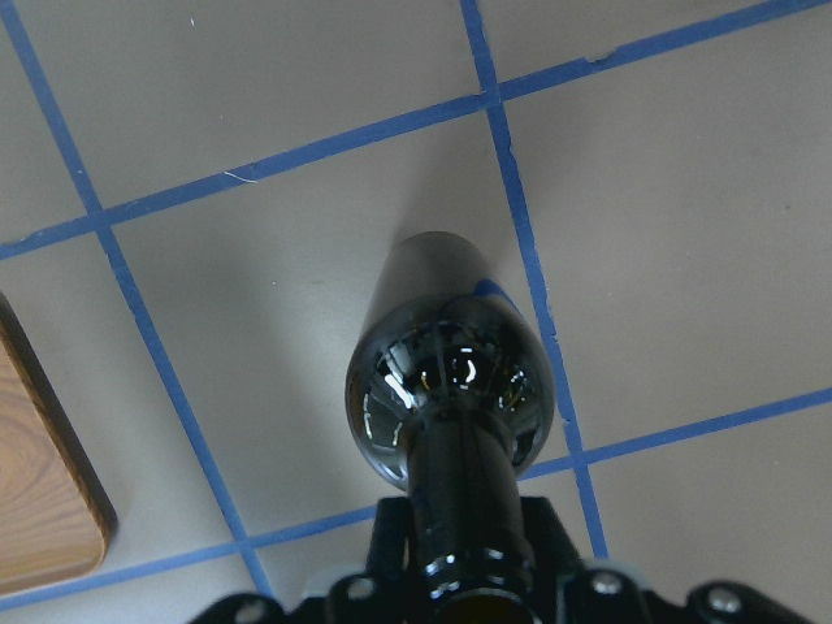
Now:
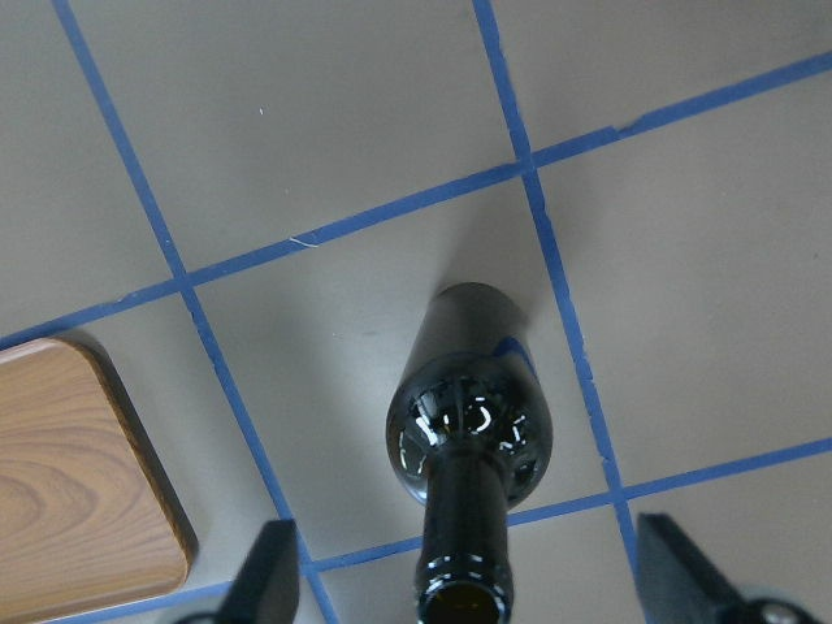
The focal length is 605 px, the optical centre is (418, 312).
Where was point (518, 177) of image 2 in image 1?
[482, 111]
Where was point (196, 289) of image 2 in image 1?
[114, 228]
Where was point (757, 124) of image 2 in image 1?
[735, 62]
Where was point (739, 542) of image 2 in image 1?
[696, 507]
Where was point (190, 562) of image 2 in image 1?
[108, 541]
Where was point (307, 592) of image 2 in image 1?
[243, 572]
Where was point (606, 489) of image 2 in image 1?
[566, 453]
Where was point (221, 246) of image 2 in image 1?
[144, 179]
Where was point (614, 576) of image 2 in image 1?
hidden
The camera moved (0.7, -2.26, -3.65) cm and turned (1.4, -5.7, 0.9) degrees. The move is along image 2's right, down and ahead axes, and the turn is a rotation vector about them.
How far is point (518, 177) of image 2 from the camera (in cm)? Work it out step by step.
Match in image 1: (482, 111)
Lens distortion: small
Without the rotation = (482, 111) rotated by (-1.4, 5.7, -0.9) degrees = (540, 123)
Disparity in y = 123 − 177 = -54 px
Pixels from centre = 123 − 312 = -189 px
Depth = (focal length × move down − pixels from centre × move ahead) ÷ disparity = (605 × (-2.26) − (-189) × (-3.65)) ÷ (-54) = (-1367.3 − 689.85) ÷ (-54) = -2057.15 ÷ (-54) = 38.1 cm
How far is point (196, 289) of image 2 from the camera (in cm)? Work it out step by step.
Match in image 1: (114, 228)
Lens distortion: small
Without the rotation = (114, 228) rotated by (-1.4, 5.7, -0.9) degrees = (186, 250)
Disparity in y = 250 − 289 = -39 px
Pixels from centre = 250 − 312 = -62 px
Depth = (focal length × move down − pixels from centre × move ahead) ÷ disparity = (605 × (-2.26) − (-62) × (-3.65)) ÷ (-39) = (-1367.3 − 226.3) ÷ (-39) = -1593.6 ÷ (-39) = 40.9 cm
